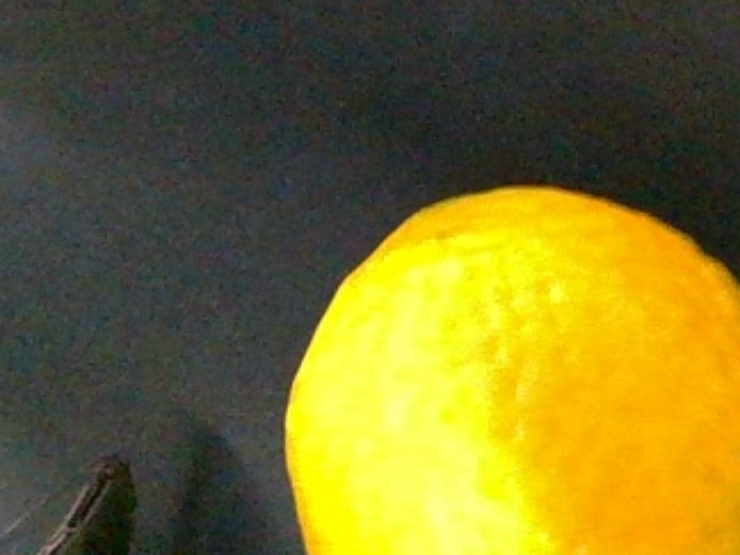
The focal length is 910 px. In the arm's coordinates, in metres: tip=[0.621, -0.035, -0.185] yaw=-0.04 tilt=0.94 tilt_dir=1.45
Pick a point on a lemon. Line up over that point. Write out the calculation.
Lemon: pixel (606, 508)
Spot straight below the gripper: (494, 491)
Gap right in the picture: about 0.004 m
Gap up in the picture: about -0.007 m
Picture right, in the arm's axes = (cos(yaw), sin(yaw)) = (cos(-0.04), sin(-0.04)) = (0.999, -0.040)
Picture up, in the arm's axes = (-sin(yaw), cos(yaw)) = (0.040, 0.999)
Move = gap right * picture right + gap up * picture up = 0.004 * (0.999, -0.040) + (-0.007) * (0.040, 0.999) = (0.004, -0.007) m
Target = tip + move = (0.621, -0.035) + (0.004, -0.007) = (0.625, -0.042) m
Length of the move = sqrt(0.004^2 + (-0.007)^2) = 0.008 m
Already lined up (within 0.02 m)? 0.008 < 0.02, so yes
